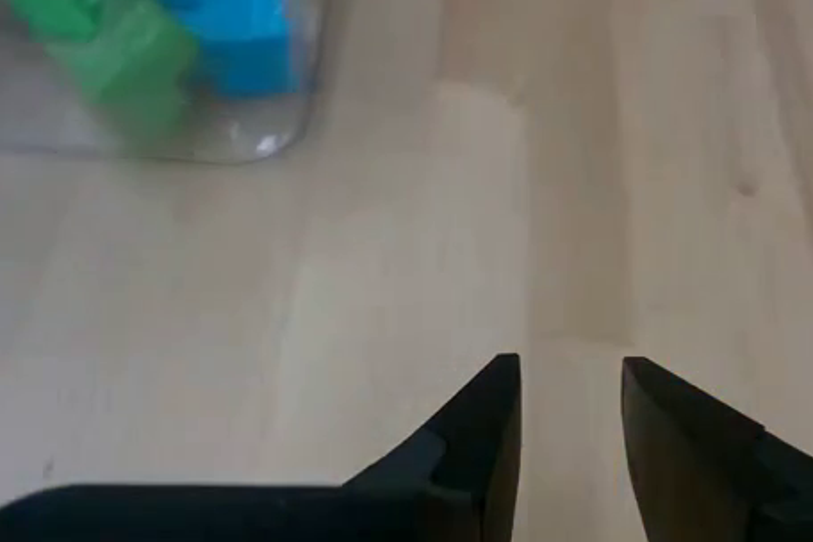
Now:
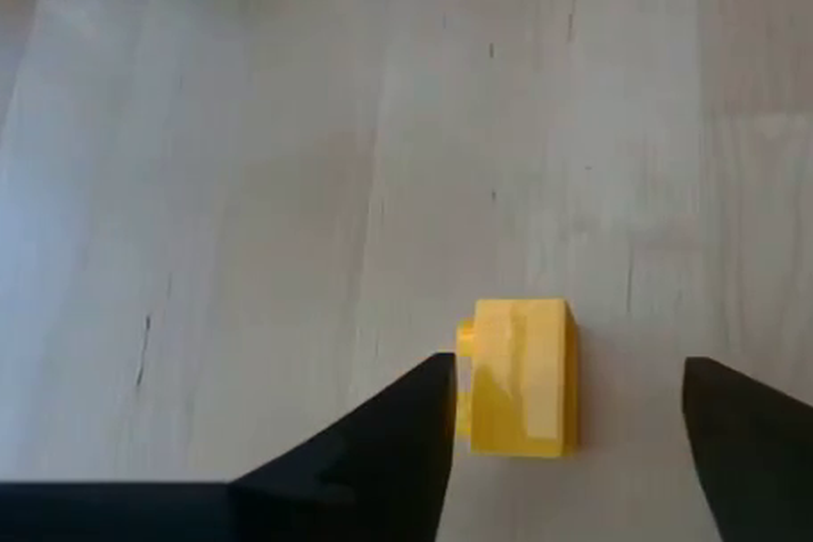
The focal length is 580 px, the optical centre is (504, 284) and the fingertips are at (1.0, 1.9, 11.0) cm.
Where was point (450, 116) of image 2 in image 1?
[348, 320]
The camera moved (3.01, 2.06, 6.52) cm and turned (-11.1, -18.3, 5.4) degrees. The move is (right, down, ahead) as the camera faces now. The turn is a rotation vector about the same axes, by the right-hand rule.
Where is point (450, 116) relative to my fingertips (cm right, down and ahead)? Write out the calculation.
In image 1: (348, 320)
Lens distortion: small
Without the rotation = (348, 320) rotated by (11.1, 18.3, -5.4) degrees = (536, 213)
Parallax in y = 213 − 116 = 97 px
Pixels from centre = 213 − 284 = -71 px
Depth = (focal length × move down − pixels from centre × move ahead) ÷ parallax = (580 × 2.06 − (-71) × 6.52) ÷ 97 = (1194.8 − (-462.92)) ÷ 97 = 1657.72 ÷ 97 = 17.1 cm
Right of the camera = (x − centre x) × depth ÷ focal length = (450 − 504) × 17.1 ÷ 580 = -1.6 cm
Down from the camera = (y − centre y) × depth ÷ focal length = (116 − 284) × 17.1 ÷ 580 = -5.0 cm
Offset = (right, down, depth) − fingertips = (-1.6, -5.0, 17.1) − (1.0, 1.9, 11.0) = (-2.6, -6.9, 6.1) cm
Between the fingers? no
